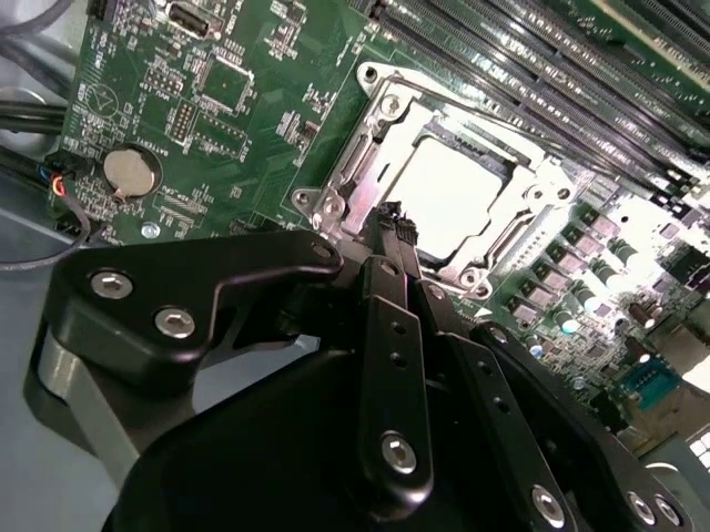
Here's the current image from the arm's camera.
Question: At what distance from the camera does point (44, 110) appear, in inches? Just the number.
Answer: 7

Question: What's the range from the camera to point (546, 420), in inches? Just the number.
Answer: 4

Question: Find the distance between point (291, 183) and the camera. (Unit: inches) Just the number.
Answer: 7

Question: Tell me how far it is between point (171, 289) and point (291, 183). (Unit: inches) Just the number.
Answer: 4

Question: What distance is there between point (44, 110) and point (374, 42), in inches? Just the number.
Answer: 5

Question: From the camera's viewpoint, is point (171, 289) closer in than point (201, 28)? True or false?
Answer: true

